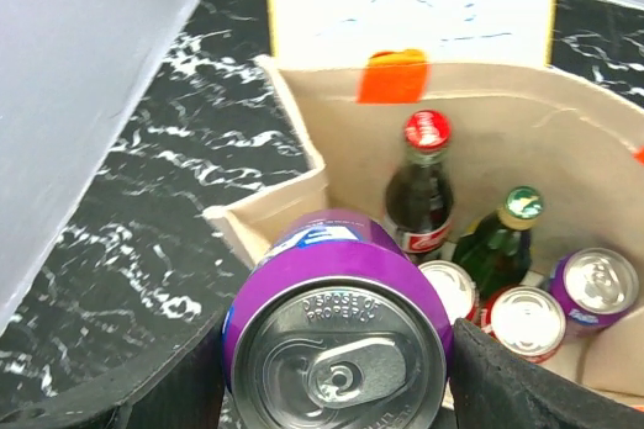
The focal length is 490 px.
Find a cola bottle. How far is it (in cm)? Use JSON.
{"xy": [420, 199], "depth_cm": 33.4}
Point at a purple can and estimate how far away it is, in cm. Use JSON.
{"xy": [337, 330], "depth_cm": 11.9}
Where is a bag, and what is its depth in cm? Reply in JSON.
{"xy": [642, 189], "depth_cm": 30.2}
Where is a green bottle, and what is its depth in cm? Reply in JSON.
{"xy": [494, 250], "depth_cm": 37.9}
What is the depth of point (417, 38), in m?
0.522
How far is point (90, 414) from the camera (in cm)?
7.2
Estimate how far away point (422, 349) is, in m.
0.120
